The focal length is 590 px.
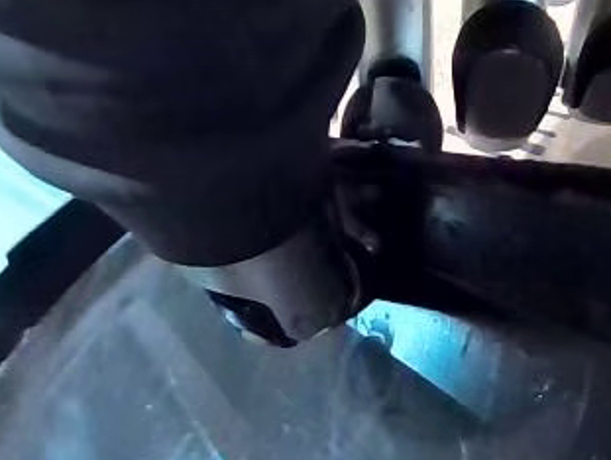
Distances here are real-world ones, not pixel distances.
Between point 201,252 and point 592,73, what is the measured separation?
77 millimetres

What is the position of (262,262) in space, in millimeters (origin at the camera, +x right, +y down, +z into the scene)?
(-6, 5, 92)

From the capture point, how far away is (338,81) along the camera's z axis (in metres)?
0.075

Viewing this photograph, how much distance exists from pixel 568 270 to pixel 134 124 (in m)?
0.065

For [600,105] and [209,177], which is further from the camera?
[600,105]

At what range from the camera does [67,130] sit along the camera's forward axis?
0.223 feet

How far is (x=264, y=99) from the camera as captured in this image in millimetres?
68

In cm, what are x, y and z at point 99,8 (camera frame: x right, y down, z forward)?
(-1.8, -1.9, 5.5)

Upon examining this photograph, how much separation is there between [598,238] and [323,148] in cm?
4.3

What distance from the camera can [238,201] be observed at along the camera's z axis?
81 millimetres

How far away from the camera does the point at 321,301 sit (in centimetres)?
10.0

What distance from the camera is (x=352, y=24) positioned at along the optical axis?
72 millimetres

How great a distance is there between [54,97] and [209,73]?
15mm

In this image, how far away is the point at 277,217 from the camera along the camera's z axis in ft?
0.282

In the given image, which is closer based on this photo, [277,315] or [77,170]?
[77,170]

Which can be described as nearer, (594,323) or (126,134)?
(126,134)

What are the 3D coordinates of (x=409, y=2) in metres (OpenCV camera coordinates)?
(0.021, -0.046, 0.115)

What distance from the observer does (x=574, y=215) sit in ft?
0.279

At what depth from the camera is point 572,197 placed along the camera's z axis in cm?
8.5

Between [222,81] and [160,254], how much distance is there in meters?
0.035
